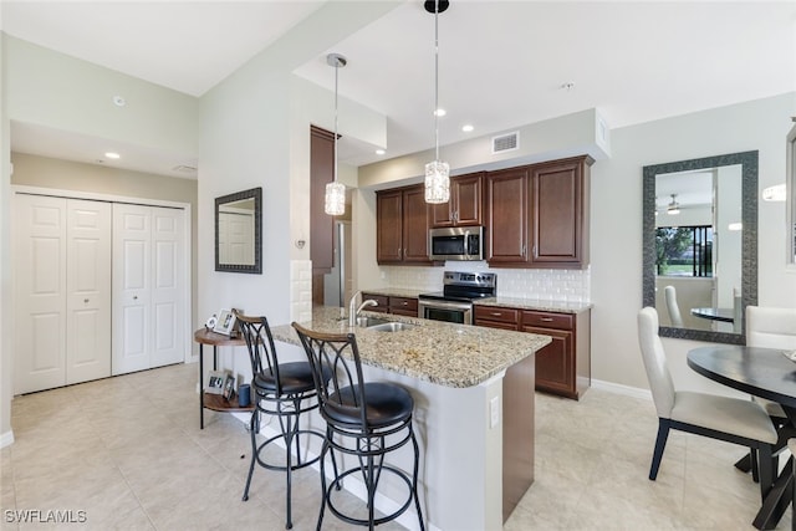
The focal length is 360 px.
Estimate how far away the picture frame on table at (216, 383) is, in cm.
315.7
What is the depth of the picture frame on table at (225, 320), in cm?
305.1
